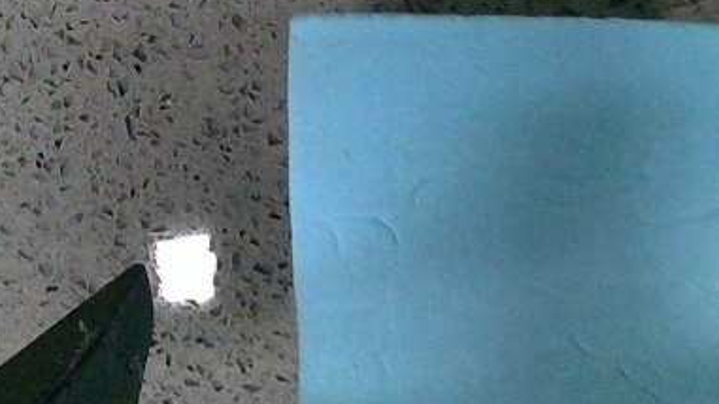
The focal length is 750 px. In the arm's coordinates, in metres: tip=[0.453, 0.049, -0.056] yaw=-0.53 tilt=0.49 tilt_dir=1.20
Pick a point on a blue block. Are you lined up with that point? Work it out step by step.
Blue block: pixel (563, 278)
Where the gripper would land: (442, 285)
Offset right in the picture ~ 0.012 m
Offset up in the picture ~ 0.008 m
Picture right, in the arm's axes = (cos(yaw), sin(yaw)) = (cos(-0.53), sin(-0.53)) = (0.863, -0.506)
Picture up, in the arm's axes = (-sin(yaw), cos(yaw)) = (0.506, 0.863)
Move = offset right * picture right + offset up * picture up = 0.012 * (0.863, -0.506) + 0.008 * (0.506, 0.863) = (0.014, 0.001) m
Goal = tip + move = (0.453, 0.049) + (0.014, 0.001) = (0.467, 0.050) m
Distance to move = sqrt(0.014**2 + 0.001**2) = 0.014 m
Lined up (within 0.02 m)? 0.014 < 0.02, so yes
